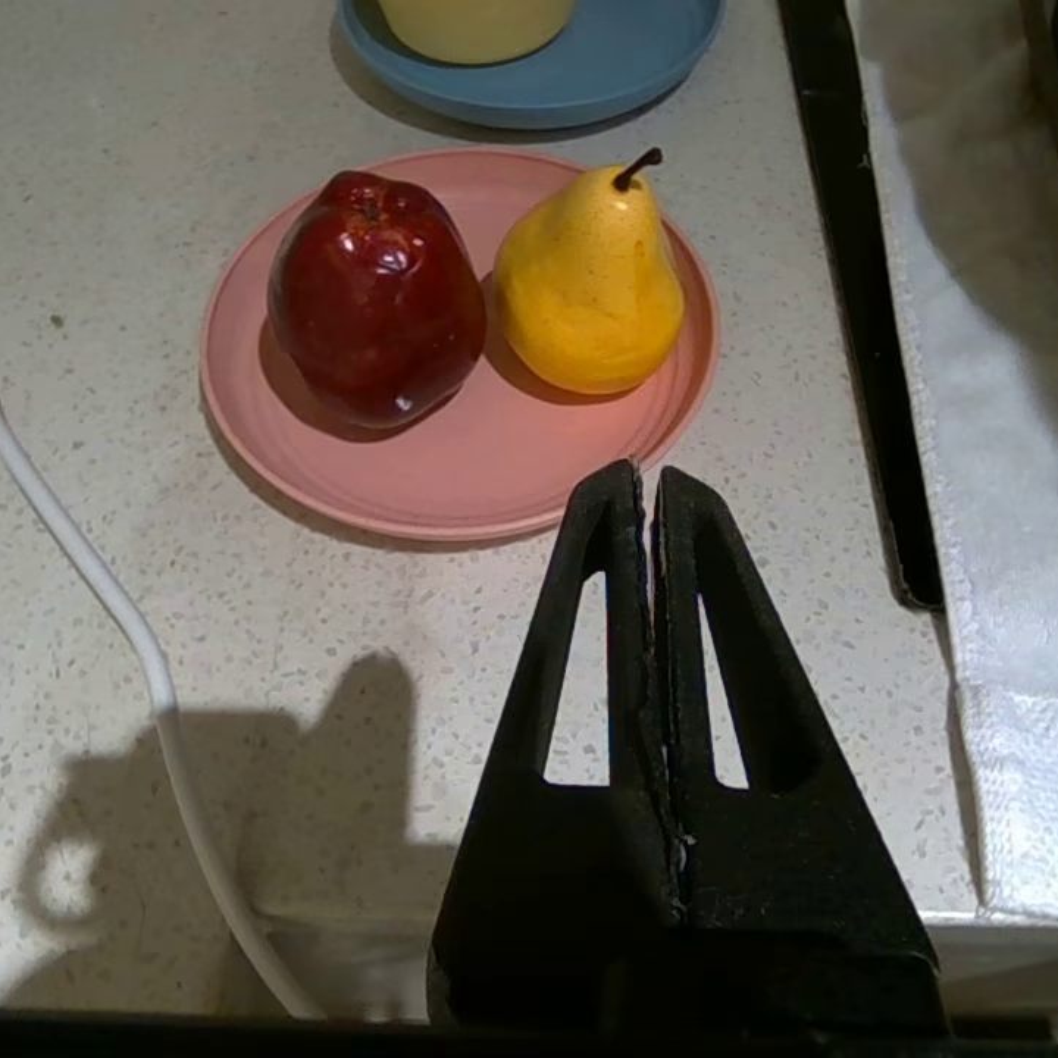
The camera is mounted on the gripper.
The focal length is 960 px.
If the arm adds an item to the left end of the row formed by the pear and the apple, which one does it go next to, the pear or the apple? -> the apple
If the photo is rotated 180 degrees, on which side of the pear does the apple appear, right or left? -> right
